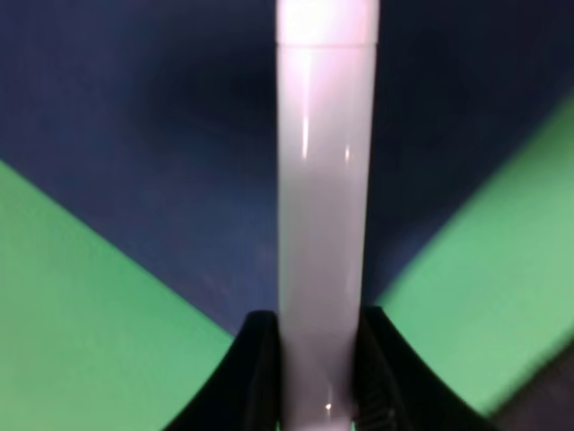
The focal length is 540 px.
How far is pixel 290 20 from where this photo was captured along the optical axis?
87mm

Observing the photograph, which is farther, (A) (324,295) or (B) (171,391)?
(B) (171,391)

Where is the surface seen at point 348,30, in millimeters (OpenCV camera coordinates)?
(9, -30, 87)

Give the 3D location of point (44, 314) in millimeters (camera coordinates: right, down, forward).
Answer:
(-90, 35, 201)

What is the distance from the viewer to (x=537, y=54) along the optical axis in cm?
15.9

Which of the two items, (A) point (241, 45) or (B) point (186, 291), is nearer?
(A) point (241, 45)

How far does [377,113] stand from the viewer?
0.545 feet

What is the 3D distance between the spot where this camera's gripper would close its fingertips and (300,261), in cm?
3.3

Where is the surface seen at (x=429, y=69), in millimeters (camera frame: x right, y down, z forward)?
(41, -44, 162)

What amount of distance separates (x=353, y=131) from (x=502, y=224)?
0.327 ft

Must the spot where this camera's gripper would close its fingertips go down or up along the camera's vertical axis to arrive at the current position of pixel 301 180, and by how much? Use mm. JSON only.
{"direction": "up", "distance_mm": 37}

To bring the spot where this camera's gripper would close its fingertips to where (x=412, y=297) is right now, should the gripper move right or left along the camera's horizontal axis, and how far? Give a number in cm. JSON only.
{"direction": "right", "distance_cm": 3.7}

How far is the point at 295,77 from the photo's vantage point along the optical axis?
3.54 inches

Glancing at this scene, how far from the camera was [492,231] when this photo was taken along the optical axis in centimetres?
17.4

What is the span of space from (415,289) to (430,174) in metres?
0.04

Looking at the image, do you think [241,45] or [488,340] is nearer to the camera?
[241,45]

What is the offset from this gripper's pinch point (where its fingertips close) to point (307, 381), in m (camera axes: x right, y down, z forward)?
(0.000, 0.002, -0.014)

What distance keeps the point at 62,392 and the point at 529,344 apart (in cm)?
17.0

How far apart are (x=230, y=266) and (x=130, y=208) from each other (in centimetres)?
3.8

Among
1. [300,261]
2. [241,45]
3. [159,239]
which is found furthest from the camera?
[159,239]

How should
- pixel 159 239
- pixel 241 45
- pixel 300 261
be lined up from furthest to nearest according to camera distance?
pixel 159 239, pixel 241 45, pixel 300 261

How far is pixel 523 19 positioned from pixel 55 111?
14.3 cm

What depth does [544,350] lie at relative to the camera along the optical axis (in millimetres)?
182

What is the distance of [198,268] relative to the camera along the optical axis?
7.23 inches

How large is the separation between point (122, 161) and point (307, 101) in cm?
10.3

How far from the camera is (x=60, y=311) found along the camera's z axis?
7.86 inches

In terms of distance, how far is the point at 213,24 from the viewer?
161mm
